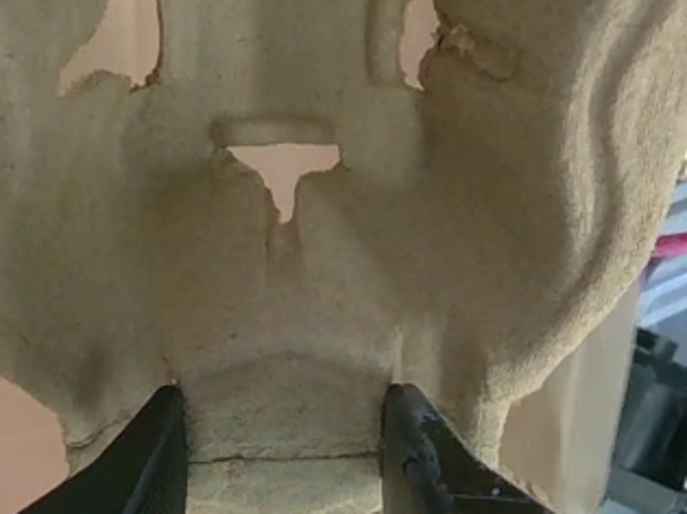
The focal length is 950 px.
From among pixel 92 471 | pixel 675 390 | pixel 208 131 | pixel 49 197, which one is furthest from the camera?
pixel 675 390

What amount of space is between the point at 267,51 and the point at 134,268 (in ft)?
0.130

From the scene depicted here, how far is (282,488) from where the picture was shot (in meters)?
0.146

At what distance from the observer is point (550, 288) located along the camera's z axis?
13.6 cm

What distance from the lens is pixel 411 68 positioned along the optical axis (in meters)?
0.151

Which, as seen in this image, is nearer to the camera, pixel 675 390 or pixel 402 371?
pixel 402 371

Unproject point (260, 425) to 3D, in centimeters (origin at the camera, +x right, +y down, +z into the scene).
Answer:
(-1.3, 2.6, 14.3)

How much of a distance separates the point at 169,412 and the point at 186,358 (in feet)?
0.048

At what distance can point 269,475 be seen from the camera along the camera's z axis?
14.5cm

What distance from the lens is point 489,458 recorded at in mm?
149

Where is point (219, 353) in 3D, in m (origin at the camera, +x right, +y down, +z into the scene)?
(-0.019, 0.015, 0.140)

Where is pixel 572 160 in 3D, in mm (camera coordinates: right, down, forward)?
(30, -13, 129)

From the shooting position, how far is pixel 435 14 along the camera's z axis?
0.480ft

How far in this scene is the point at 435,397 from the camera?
0.147 metres

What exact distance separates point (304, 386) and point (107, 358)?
0.097 ft

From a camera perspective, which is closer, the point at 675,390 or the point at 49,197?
the point at 49,197

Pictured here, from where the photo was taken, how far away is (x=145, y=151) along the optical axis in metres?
0.145

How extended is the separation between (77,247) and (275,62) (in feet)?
0.140

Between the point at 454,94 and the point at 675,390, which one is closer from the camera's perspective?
the point at 454,94

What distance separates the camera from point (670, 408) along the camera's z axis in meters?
0.413

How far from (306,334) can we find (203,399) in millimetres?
18

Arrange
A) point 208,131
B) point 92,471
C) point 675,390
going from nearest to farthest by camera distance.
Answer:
point 92,471
point 208,131
point 675,390

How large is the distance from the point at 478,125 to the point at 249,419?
56 millimetres
